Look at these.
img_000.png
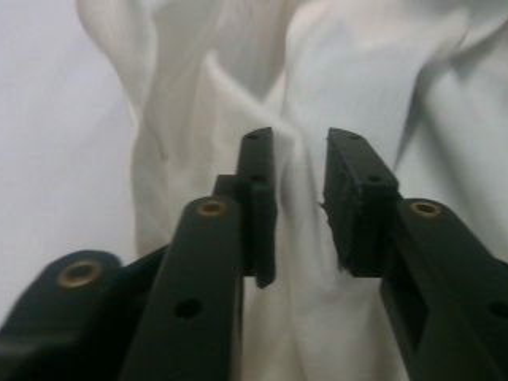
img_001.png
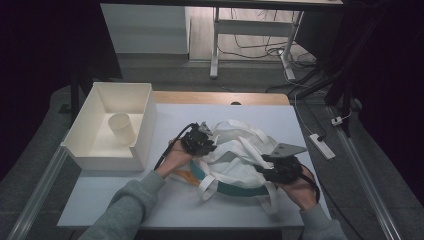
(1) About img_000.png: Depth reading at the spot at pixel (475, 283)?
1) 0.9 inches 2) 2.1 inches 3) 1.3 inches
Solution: 2)
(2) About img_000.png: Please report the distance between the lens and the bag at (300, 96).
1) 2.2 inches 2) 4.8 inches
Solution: 2)
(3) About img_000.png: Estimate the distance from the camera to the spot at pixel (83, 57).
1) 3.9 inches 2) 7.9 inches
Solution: 2)
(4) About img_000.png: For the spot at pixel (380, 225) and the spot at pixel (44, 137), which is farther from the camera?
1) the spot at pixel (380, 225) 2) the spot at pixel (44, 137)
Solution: 2)
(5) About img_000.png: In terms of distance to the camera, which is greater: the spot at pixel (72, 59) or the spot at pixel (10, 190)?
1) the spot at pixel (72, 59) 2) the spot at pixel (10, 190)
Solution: 1)
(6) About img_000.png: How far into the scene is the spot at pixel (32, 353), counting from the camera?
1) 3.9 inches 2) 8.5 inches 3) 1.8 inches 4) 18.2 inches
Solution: 3)
